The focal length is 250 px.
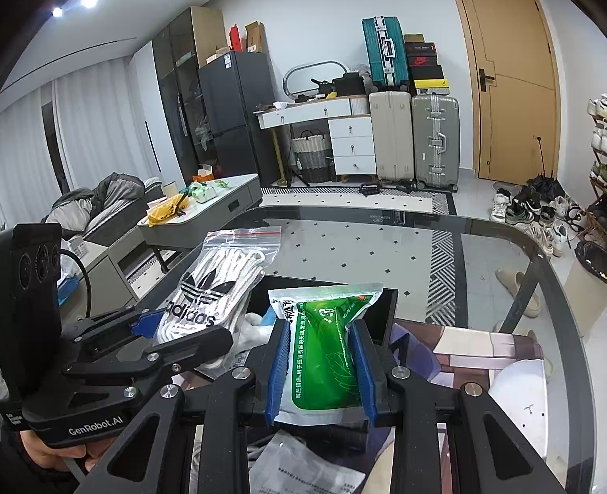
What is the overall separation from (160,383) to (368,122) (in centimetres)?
192.4

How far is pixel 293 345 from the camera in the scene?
0.11 meters

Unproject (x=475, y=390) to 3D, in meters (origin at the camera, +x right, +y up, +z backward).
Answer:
(0.058, -0.048, -0.056)

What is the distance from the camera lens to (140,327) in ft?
0.47

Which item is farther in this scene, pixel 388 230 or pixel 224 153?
pixel 224 153

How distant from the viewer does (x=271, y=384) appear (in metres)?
0.07

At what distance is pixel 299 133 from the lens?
7.704 feet

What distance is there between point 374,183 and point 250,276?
189.5 centimetres

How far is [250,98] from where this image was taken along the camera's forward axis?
6.331ft

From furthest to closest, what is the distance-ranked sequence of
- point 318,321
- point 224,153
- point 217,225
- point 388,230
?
point 224,153 → point 217,225 → point 388,230 → point 318,321

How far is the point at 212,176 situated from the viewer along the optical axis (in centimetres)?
251.9

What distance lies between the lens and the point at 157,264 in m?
1.51

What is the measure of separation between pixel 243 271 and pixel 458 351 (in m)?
0.22

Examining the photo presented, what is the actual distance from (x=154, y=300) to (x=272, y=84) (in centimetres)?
245.1

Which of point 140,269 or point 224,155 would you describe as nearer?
point 140,269

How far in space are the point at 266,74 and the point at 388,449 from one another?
2.72 meters

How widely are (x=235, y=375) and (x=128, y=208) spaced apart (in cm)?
187.5

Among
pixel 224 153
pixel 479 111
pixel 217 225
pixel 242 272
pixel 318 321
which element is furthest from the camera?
pixel 224 153

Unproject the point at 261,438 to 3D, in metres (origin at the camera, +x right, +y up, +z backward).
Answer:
(-0.039, -0.161, -0.158)

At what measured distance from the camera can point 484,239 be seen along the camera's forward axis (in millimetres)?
372

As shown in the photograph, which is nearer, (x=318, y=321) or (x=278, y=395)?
(x=278, y=395)

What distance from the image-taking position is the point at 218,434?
50mm

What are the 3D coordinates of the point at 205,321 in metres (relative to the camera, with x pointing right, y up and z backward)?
(-0.061, -0.045, -0.137)
